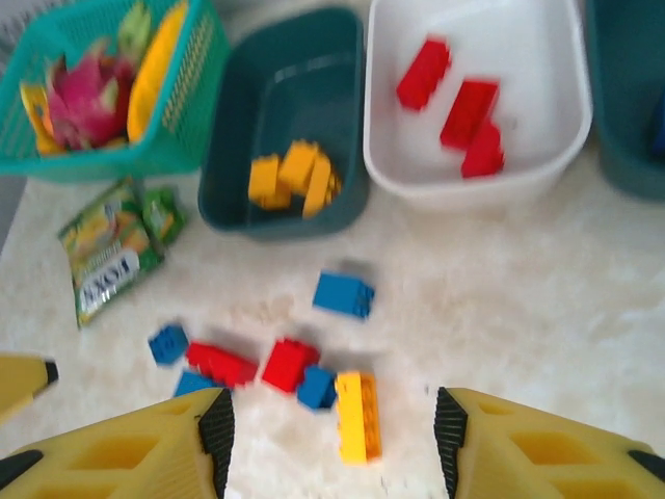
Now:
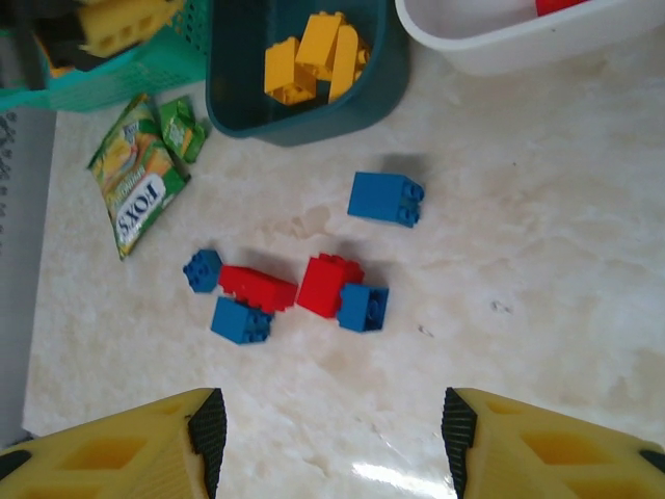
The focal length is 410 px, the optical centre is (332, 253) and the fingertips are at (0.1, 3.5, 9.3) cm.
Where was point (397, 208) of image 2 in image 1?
[353, 304]
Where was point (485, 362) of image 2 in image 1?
[418, 437]
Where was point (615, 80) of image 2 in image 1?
[513, 227]
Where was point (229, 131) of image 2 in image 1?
[215, 225]
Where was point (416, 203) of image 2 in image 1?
[368, 301]
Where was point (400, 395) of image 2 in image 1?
[345, 469]
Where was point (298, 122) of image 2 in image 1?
[277, 225]
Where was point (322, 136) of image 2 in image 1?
[293, 238]
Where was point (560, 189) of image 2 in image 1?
[477, 301]
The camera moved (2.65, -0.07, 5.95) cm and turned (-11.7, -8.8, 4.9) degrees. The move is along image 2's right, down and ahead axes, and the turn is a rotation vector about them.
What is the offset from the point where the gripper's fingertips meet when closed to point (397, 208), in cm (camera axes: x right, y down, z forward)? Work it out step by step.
Match in image 1: (353, 304)
Lens distortion: small
With the camera's turn undone = (353, 304) rotated by (11.7, 8.8, -4.9) degrees = (418, 215)
Shift in x = 418 - 397 = 21 px
Pixels from centre = 418 - 332 = 86 px
Depth = (focal length · move right - pixels from centre · move ahead) / shift = (410 · 2.65 - 86 · 5.95) / 21 = (1086.5 - 511.7) / 21 = 574.8 / 21 = 27.4 cm
Right of the camera = (x - centre x) · depth / focal length = (397 - 332) · 27.4 / 410 = 4.3 cm
Down from the camera = (y - centre y) · depth / focal length = (208 - 253) · 27.4 / 410 = -3.0 cm
From the fingertips = (right, down, depth) - fingertips = (4.3, -3.0, 27.4) - (0.1, 3.5, 9.3) = (4.2, -6.5, 18.1) cm
Would closing now pinch that exact spot? no
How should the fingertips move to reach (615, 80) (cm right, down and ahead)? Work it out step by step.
Match in image 1: (513, 227)
Lens distortion: small
With the camera's turn undone = (513, 227) rotated by (11.7, 8.8, -4.9) degrees = (597, 114)
Shift in y = 114 - 80 = 34 px
Pixels from centre = 114 - 253 = -139 px
Depth = (focal length · move down - pixels from centre · move ahead) / shift = (410 · (-0.07) - (-139) · 5.95) / 34 = (-28.7 - (-827.05)) / 34 = 798.35 / 34 = 23.5 cm
Right of the camera ≈ 16.5 cm
Down from the camera ≈ -10.1 cm
From the fingertips = (right, down, depth) - fingertips = (16.5, -10.1, 23.5) - (0.1, 3.5, 9.3) = (16.4, -13.6, 14.2) cm
Would closing now pinch that exact spot? no
